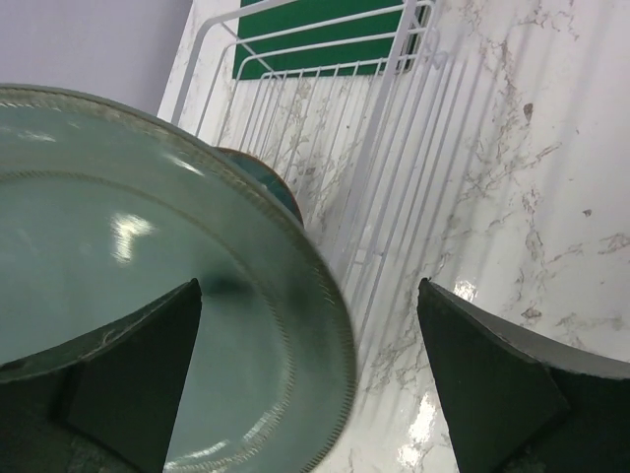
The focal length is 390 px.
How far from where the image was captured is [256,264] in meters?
0.137

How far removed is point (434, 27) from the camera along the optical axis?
1.257ft

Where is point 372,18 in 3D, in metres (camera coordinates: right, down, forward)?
(0.065, -0.240, 0.420)

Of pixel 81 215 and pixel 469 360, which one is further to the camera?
pixel 81 215

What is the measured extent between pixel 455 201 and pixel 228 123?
0.391m

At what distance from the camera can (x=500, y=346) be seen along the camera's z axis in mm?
85

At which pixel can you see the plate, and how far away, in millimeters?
[99,197], 136 millimeters

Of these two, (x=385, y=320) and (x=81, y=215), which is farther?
(x=385, y=320)

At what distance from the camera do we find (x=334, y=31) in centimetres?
45.9

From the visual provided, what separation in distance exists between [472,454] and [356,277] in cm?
28.8

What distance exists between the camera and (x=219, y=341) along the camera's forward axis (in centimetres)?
16.4

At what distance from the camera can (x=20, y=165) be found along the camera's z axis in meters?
0.128

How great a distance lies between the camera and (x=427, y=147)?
1.192ft

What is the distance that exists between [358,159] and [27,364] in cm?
34.1

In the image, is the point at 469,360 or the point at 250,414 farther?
the point at 250,414

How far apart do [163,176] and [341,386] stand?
10.5 cm

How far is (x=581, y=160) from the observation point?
27.9cm

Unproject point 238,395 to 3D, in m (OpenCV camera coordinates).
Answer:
(-0.034, 0.072, 0.175)
